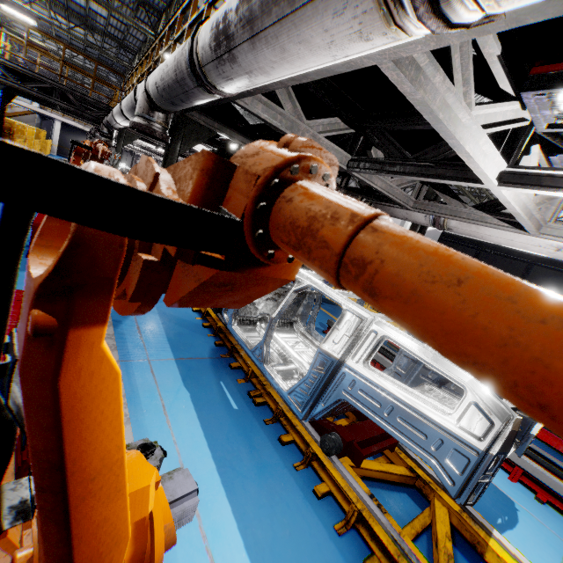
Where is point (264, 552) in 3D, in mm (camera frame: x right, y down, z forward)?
(-133, 2107, 2186)

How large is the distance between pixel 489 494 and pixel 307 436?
270 cm

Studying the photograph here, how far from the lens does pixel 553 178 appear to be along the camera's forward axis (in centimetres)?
240

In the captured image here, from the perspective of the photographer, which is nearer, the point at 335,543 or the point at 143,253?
the point at 143,253

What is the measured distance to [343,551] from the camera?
2.40 meters

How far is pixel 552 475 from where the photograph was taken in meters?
4.31

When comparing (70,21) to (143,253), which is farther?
(70,21)

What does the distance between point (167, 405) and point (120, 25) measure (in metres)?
21.7

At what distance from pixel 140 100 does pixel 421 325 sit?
5.09m

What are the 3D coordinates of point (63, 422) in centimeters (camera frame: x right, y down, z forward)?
(-52, 34, 68)

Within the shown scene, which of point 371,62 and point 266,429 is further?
point 266,429

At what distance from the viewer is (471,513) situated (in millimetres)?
2961

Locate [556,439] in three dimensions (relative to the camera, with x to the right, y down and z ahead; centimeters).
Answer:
(450, 259, 461)

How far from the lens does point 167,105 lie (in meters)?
3.54

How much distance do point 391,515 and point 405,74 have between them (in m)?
3.83

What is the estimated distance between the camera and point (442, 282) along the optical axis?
0.37m

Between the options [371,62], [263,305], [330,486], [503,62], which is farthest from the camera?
[263,305]

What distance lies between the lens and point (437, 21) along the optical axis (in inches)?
37.0

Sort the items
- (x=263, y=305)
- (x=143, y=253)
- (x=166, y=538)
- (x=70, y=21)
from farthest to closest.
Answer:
(x=70, y=21), (x=263, y=305), (x=166, y=538), (x=143, y=253)

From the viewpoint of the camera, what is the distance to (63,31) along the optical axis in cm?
1661

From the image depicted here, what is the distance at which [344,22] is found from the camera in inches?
44.6

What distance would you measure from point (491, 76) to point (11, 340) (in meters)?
3.66

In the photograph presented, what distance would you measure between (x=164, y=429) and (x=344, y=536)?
77.6 inches
